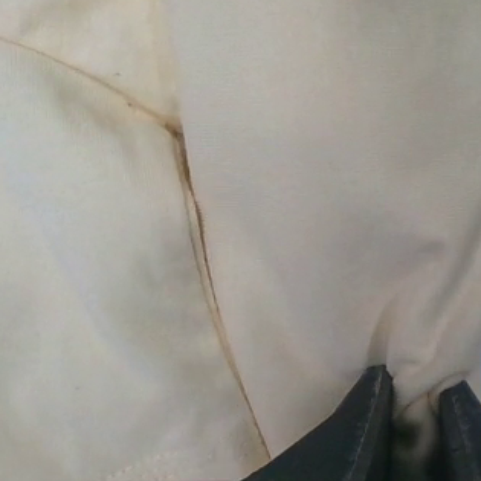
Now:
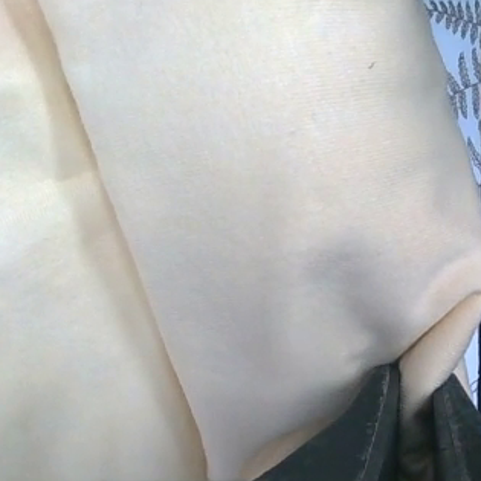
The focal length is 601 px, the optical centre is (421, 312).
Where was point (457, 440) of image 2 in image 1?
on the gripper
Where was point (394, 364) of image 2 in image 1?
moved
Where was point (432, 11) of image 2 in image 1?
out of view
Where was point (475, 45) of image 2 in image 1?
out of view
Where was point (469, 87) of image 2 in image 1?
out of view
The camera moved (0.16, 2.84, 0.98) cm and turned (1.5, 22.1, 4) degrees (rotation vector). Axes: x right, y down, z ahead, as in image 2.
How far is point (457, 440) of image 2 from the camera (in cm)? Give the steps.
Match in image 1: it moves with the camera, so can't triangulate
Depth by eye ~ 9.8 cm
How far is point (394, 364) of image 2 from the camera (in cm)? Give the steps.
Match in image 1: it moved, so can't triangulate
Depth by eye ~ 13.5 cm
